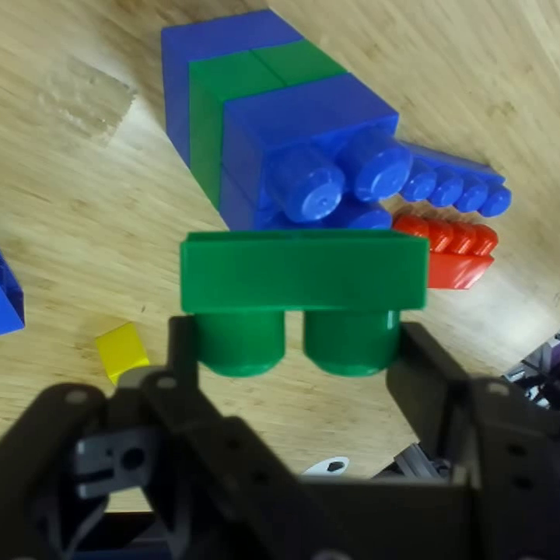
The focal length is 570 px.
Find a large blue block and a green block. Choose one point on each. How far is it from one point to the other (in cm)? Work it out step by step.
Large blue block: at (313, 152), depth ≈ 21.9 cm
Green block: at (296, 61), depth ≈ 26.1 cm
Difference across the image ≈ 5.1 cm
Depth difference = 26.1 - 21.9 = 4.2 cm
Straight-line distance = sqrt(difference across the image^2 + depth difference^2) = sqrt(5.1^2 + 4.2^2) = 6.6 cm
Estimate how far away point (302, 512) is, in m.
0.077
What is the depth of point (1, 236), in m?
0.337
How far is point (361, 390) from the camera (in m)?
0.673
